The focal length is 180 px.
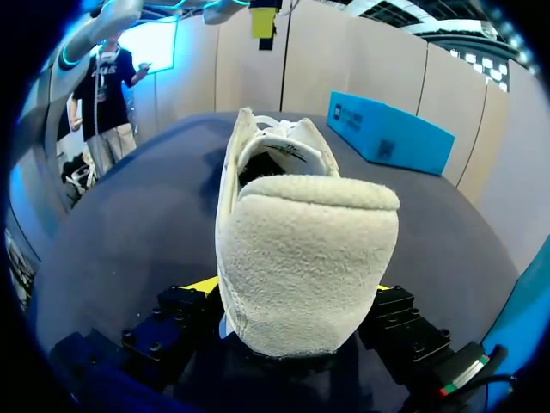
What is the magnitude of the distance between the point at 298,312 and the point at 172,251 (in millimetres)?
151

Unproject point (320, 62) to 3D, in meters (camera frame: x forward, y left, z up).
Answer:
(1.190, -0.294, 1.330)

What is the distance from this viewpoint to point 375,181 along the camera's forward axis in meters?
0.304

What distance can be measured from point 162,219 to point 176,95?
1964 millimetres

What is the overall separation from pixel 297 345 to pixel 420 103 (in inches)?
93.98

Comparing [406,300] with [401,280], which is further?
[401,280]

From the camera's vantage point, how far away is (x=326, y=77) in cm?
129.6

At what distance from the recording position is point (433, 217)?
0.236 meters

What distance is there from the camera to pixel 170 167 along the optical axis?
0.286 metres

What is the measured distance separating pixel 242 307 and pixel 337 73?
6.150ft

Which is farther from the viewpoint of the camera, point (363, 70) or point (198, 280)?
point (363, 70)

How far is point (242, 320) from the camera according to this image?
0.061 meters

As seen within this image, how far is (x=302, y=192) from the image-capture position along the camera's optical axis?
0.051 metres

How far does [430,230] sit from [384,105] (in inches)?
10.16

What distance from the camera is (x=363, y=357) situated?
92mm

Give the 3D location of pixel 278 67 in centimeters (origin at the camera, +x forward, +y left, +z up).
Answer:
(119.6, 7.9, 123.8)

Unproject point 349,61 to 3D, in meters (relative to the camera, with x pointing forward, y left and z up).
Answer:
(1.213, -0.596, 1.436)

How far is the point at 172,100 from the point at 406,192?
211.6 cm

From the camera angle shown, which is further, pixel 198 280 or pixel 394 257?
pixel 394 257

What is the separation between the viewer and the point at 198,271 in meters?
0.140

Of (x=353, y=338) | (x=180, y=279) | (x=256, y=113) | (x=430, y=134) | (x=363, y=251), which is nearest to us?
(x=363, y=251)

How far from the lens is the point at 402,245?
184 mm

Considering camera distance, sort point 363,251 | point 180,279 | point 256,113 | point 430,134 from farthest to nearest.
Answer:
point 256,113 → point 430,134 → point 180,279 → point 363,251
